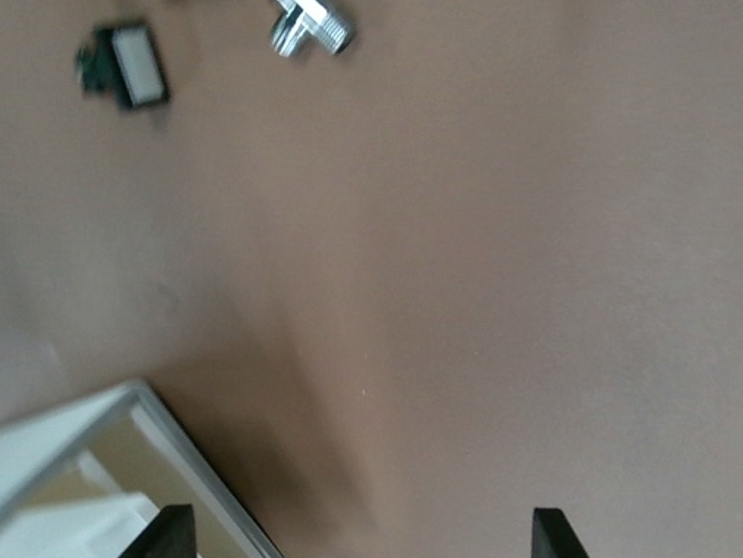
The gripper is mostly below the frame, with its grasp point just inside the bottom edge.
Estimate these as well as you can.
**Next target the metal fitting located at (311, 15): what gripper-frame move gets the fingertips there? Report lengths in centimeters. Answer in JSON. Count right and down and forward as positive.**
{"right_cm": -3.7, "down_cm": -21.3, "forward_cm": 15.7}

